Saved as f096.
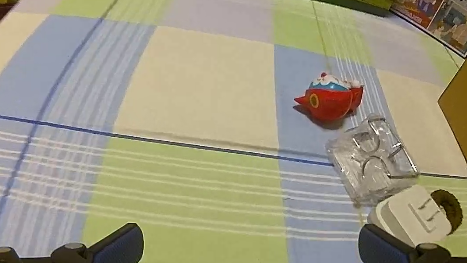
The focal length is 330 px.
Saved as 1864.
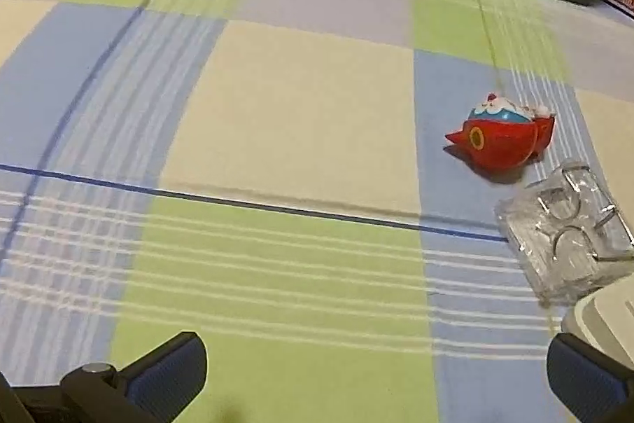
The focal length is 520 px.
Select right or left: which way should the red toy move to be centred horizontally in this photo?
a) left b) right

a) left

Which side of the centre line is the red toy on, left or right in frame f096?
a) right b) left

a) right

